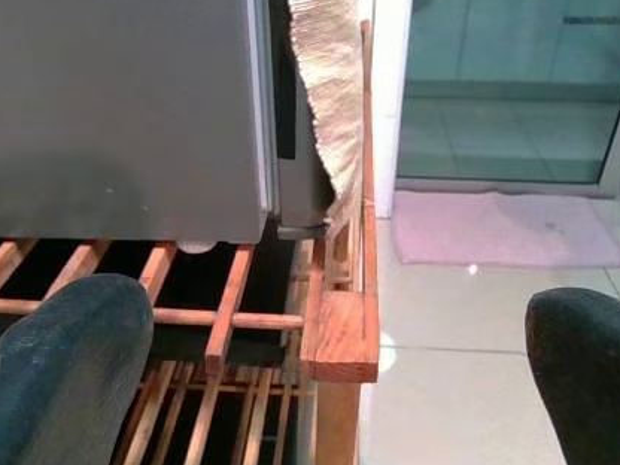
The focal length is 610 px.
The direct distance between the surface at (139, 207) and the surface at (263, 35) works out to 12.4 cm.
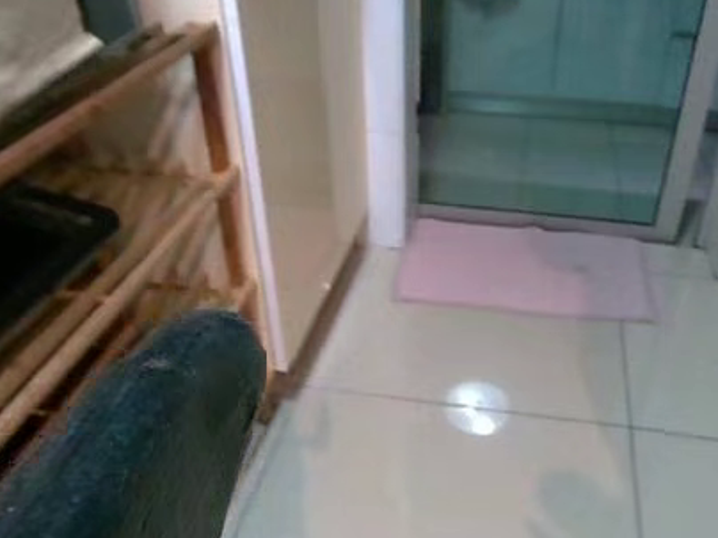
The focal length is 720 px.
The direct distance between the surface at (29, 48) and the surface at (178, 263) works out to 39.4 cm.
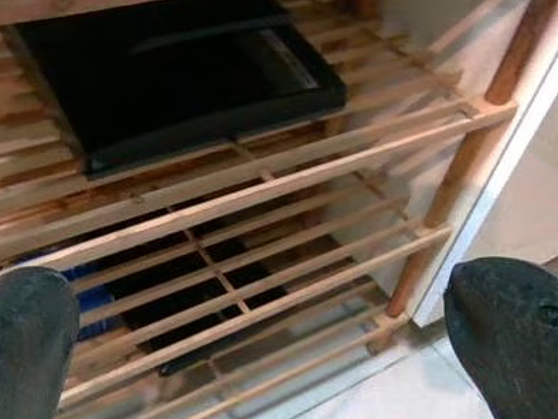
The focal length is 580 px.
The direct distance between the surface at (0, 2) and the surface at (415, 299) works out to 67.4 cm.
